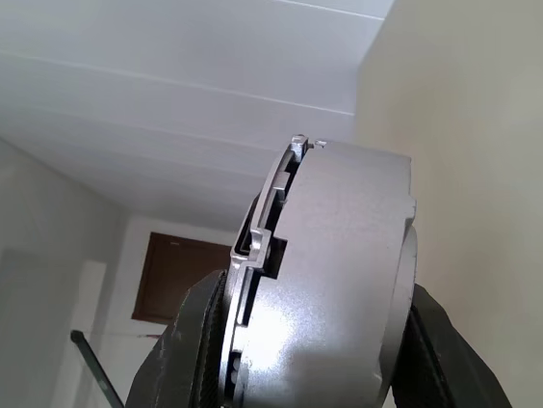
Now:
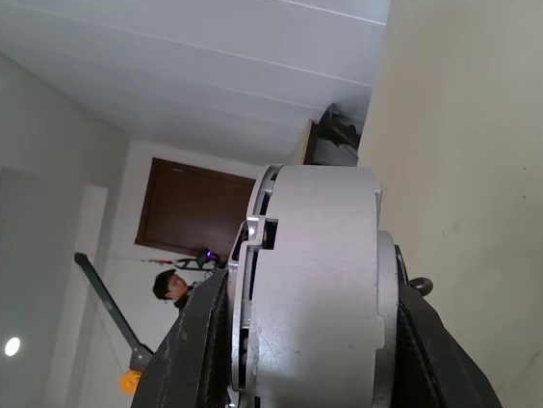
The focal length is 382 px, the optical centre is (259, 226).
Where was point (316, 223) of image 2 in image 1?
moved
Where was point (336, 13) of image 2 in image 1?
[311, 106]
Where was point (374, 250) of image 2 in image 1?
moved
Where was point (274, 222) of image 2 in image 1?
moved
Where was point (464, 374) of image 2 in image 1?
on the gripper
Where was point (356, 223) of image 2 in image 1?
moved
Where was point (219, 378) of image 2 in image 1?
on the gripper
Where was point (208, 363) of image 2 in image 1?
on the gripper
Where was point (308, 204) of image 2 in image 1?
moved
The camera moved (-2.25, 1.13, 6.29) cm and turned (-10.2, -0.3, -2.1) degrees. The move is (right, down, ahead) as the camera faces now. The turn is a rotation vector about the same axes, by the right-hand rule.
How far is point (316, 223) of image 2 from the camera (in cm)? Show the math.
In image 1: it moved, so can't triangulate
Estimated depth ≈ 8.1 cm
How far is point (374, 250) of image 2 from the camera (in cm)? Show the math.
In image 1: it moved, so can't triangulate
Estimated depth ≈ 7.6 cm
